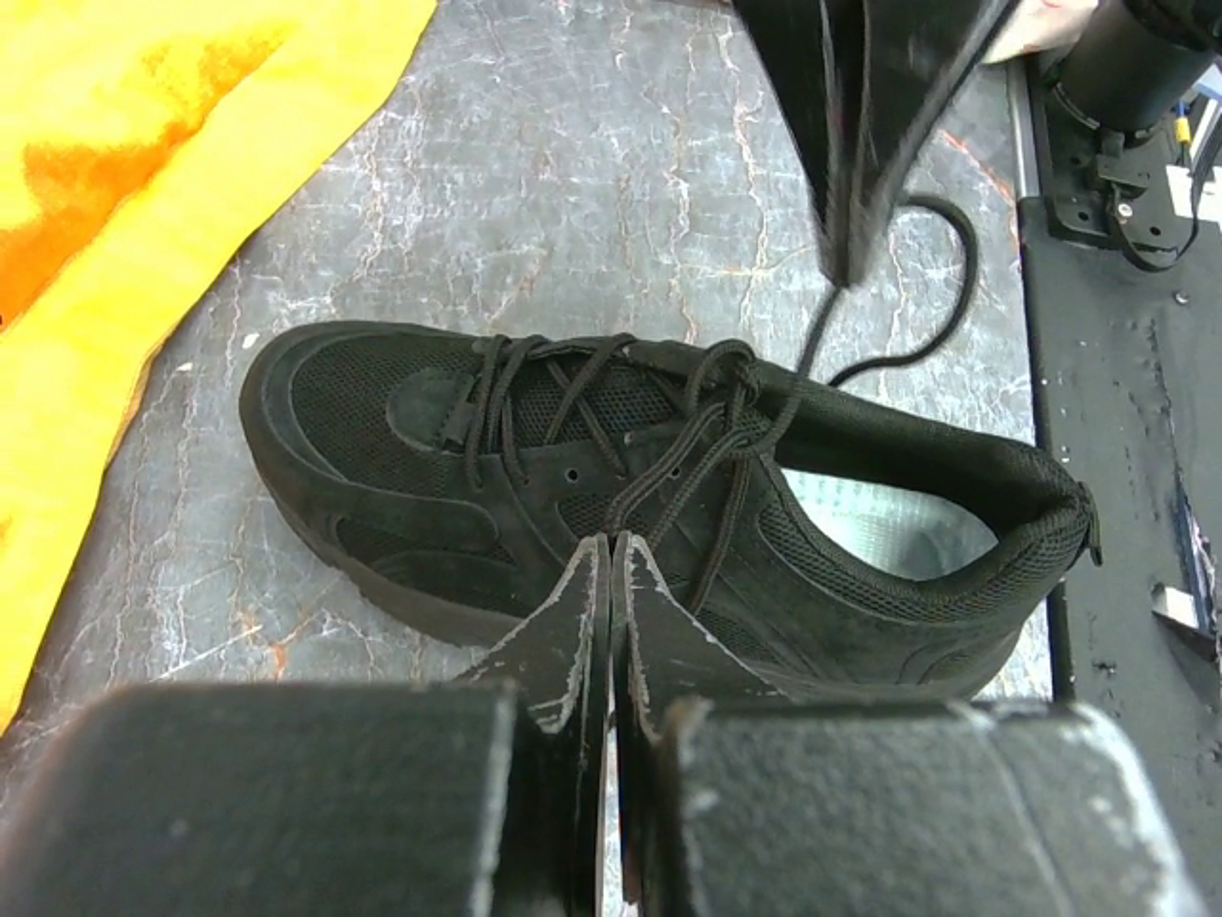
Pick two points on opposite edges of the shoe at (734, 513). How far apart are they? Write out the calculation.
Physical size ≈ 25.1 cm
Edges: (246, 438), (1071, 565)
Size in pixels = √((1071 − 246)² + (565 − 438)²) = 835 px
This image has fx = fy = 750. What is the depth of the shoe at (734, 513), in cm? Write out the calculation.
Depth = focal length × physical size ÷ size in pixels = 750 × 25.1 ÷ 835 = 22.5 cm
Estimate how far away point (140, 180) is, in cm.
29.8
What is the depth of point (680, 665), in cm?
8.6
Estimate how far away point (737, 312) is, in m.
0.35
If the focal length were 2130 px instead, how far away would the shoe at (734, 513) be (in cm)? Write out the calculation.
Depth = focal length × physical size ÷ size in pixels = 2130 × 25.1 ÷ 835 = 64.0 cm
